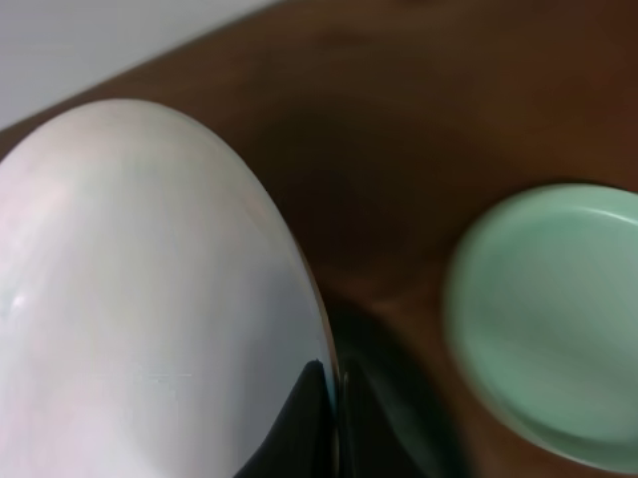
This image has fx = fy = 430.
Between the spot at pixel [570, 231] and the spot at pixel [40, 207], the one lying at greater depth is the spot at pixel [570, 231].
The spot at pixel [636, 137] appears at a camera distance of 13.0 inches.
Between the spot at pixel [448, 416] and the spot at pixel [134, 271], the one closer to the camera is the spot at pixel [134, 271].
